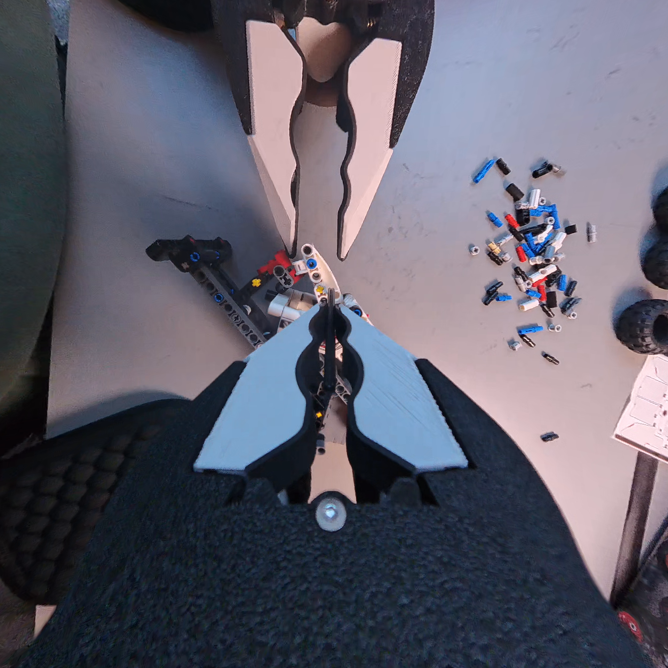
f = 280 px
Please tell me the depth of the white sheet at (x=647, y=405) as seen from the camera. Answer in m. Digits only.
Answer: 0.307
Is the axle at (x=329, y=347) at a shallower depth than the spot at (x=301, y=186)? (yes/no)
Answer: yes
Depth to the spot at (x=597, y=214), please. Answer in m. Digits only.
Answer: 0.282
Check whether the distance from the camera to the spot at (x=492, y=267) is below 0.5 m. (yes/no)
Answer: yes
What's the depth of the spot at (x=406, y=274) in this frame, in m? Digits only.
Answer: 0.257
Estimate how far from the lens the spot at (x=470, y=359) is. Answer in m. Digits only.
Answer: 0.274
